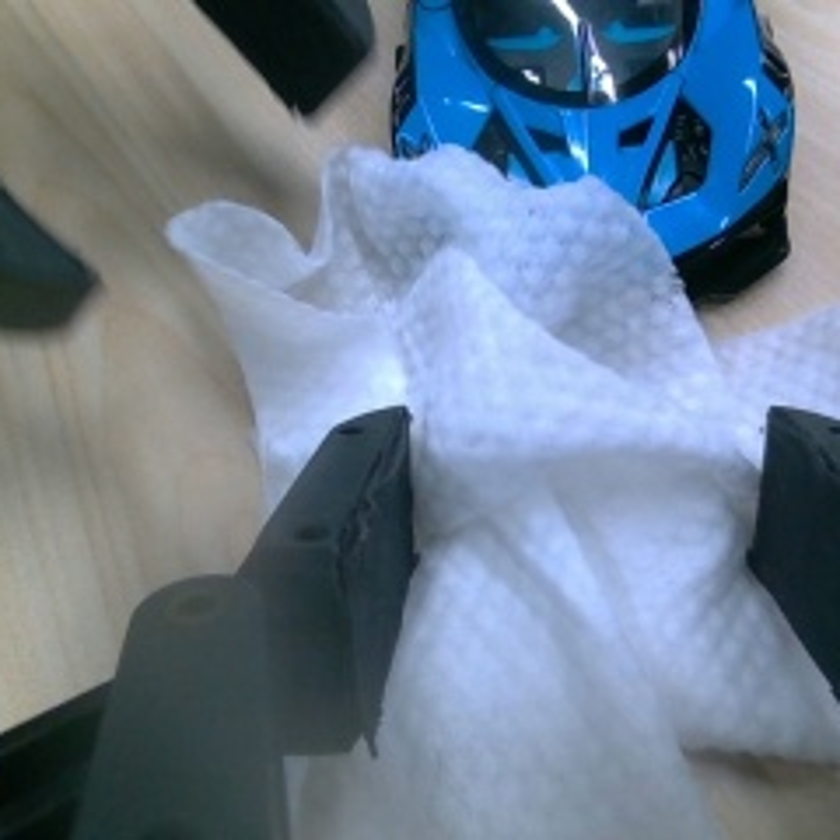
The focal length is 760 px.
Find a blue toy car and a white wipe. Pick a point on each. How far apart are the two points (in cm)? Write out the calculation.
Blue toy car: pixel (631, 92), depth ≈ 12.8 cm
White wipe: pixel (477, 302), depth ≈ 9.7 cm
Gap across the image ≈ 4.7 cm
Depth gap = 12.8 - 9.7 = 3.1 cm
Distance = √(gap across the image² + depth gap²) = √(4.7² + 3.1²) = 5.6 cm
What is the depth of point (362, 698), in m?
0.069
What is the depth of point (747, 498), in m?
0.096
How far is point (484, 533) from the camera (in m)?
0.094
